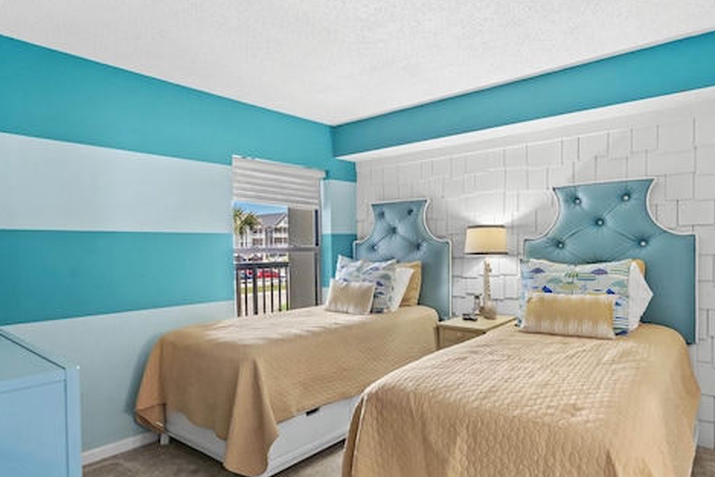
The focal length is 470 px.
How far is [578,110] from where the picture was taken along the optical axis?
9.66 ft

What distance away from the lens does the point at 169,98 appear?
3324 mm

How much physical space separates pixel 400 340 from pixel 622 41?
2.27 m

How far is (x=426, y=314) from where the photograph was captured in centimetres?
358

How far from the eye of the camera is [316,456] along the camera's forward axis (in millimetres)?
2748

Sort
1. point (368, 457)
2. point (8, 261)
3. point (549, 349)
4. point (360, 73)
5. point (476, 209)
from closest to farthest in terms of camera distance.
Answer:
point (368, 457) < point (549, 349) < point (8, 261) < point (360, 73) < point (476, 209)

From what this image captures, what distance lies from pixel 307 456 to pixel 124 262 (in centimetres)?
166

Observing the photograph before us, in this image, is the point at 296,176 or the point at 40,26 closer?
the point at 40,26

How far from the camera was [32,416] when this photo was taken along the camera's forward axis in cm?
97

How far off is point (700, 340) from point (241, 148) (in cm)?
339

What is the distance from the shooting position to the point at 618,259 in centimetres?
290

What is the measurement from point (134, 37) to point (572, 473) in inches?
113

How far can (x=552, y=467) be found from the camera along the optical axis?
51.2 inches

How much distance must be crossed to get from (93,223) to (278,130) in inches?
64.2

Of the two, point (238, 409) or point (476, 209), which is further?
point (476, 209)

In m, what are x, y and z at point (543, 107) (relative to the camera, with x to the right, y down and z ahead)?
(1.26, -0.88, 3.11)

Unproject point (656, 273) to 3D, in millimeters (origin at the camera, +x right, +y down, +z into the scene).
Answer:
(1840, 217, 2764)

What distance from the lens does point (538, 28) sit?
2437 mm

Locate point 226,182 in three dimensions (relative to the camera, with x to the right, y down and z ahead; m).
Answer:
(-0.97, -0.42, 3.60)

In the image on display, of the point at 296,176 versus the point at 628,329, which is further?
the point at 296,176

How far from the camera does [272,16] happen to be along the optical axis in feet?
7.80

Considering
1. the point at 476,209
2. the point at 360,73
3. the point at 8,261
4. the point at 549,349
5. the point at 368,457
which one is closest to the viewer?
the point at 368,457

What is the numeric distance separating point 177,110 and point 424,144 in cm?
186
